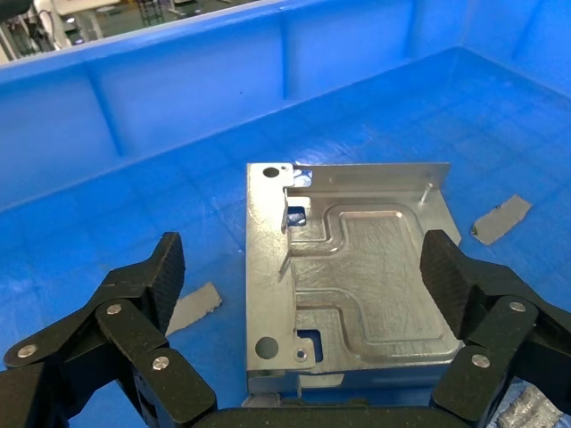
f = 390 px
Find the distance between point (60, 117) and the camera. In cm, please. 28.7 cm
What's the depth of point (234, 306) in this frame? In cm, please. 24.5 cm
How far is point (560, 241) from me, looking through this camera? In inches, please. 11.2 in
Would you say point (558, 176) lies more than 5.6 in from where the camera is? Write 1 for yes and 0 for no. 1
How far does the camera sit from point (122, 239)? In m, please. 0.285 m
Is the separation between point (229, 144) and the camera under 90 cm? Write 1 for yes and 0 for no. 1
